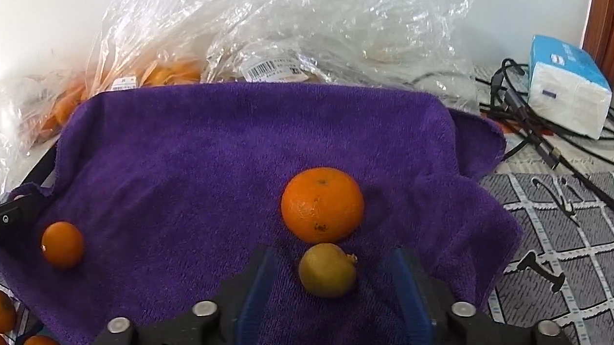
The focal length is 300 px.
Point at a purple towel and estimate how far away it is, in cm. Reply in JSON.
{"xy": [211, 156], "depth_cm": 20.7}
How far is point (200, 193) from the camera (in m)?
0.181
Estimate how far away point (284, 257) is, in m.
0.145
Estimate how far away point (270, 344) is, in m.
0.114
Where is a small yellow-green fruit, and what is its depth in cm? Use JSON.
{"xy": [328, 270], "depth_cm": 12.2}
